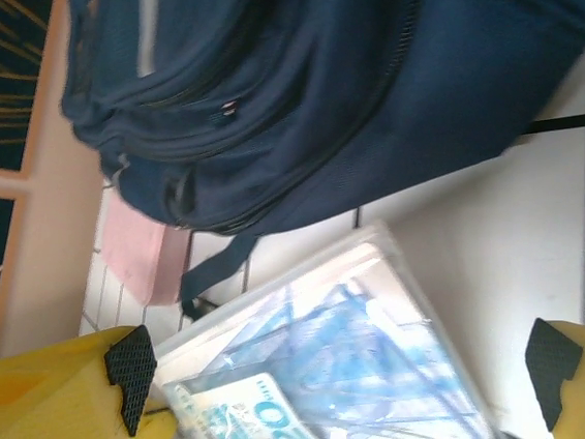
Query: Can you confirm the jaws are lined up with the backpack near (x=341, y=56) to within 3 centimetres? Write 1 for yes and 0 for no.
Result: 0
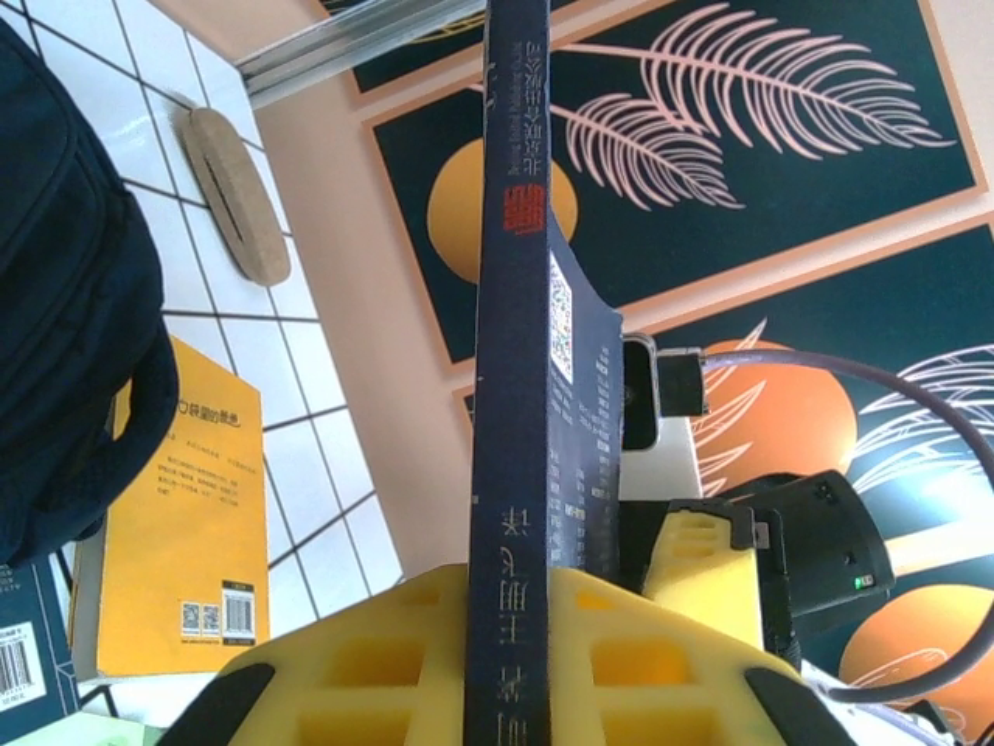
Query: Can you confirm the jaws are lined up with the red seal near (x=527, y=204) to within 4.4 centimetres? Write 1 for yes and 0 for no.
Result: 0
